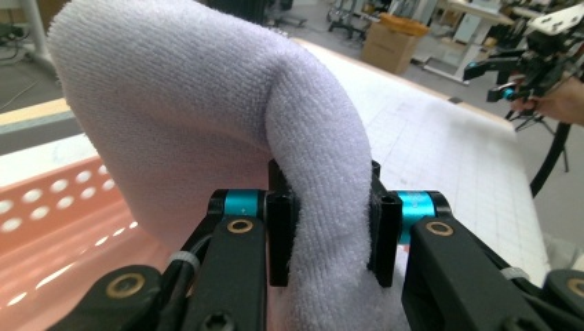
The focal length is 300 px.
The spot at (211, 273) from the spot at (216, 163), distance?
1: 3 cm
2: 2 cm
3: 6 cm
4: 4 cm
Answer: 3
Looking at this photo, what's the depth of the spot at (211, 273)?
1: 6 cm
2: 10 cm
Answer: 1
What's the distance to the spot at (419, 79) from the camera position?
1: 479 cm
2: 783 cm
3: 293 cm
Answer: 3
Less than 10 cm from the camera: is that where the spot at (243, 66) is?
1: Yes
2: No
Answer: 1
Depth reading at the spot at (109, 188)?
1: 15 cm
2: 23 cm
Answer: 2
I'd like to know which is nearer the camera: the spot at (411, 160) or the spot at (216, 163).
1: the spot at (216, 163)
2: the spot at (411, 160)
Answer: 1
